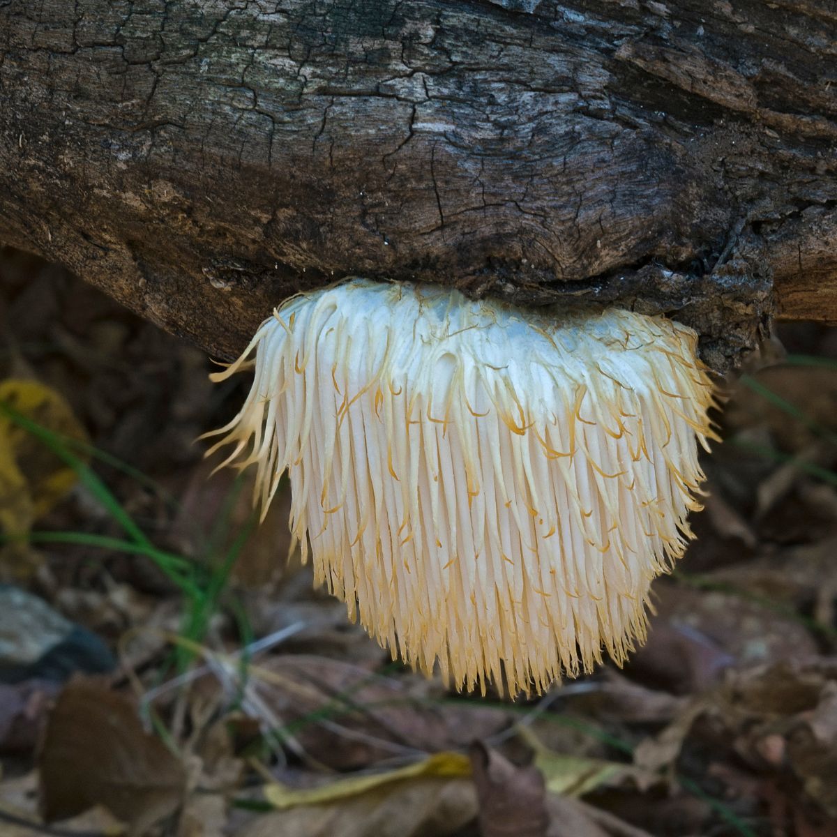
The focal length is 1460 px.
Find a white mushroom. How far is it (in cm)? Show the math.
Location: (480, 470)
Edge pixels: (219, 373), (685, 544)
Apparent size = sqrt((685 - 219)^2 + (544 - 373)^2) = 496 px
True size: about 13.2 cm
Depth = focal length * true size / apparent size = 1460 * 13.2 / 496 = 38.9 cm
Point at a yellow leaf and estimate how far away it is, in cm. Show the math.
Location: (368, 782)
Edge pixels: (268, 800), (469, 762)
Apparent size = sqrt((469 - 268)^2 + (800 - 762)^2) = 205 px
True size: about 7.4 cm
Depth = focal length * true size / apparent size = 1460 * 7.4 / 205 = 52.7 cm
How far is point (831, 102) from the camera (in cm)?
38.0
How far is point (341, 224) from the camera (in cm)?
38.4
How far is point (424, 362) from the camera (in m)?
0.38
